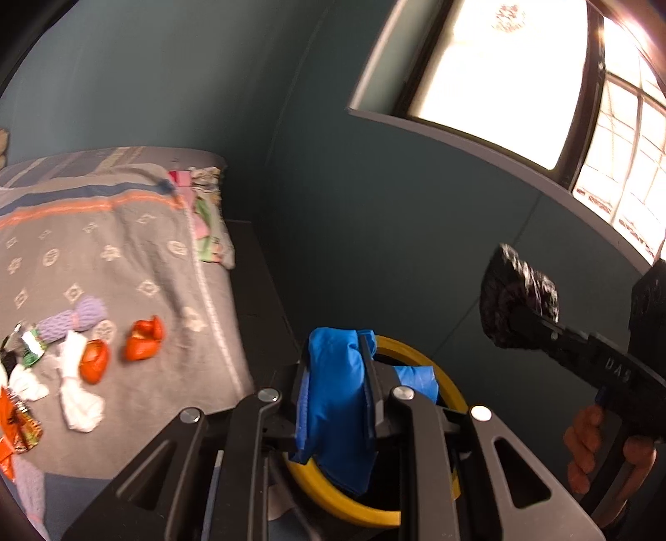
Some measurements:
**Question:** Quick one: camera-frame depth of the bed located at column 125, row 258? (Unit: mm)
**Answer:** 369mm

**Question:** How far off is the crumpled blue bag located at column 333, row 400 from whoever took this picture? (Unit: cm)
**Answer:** 8.7cm

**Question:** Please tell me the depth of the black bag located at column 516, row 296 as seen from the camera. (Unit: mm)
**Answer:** 146mm

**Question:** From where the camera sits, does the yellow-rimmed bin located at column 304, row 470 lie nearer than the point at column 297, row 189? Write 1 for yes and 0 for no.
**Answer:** 1

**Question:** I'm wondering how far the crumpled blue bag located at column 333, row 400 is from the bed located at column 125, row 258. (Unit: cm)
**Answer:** 49.6cm

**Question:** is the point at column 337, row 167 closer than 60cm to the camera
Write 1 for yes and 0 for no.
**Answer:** 0

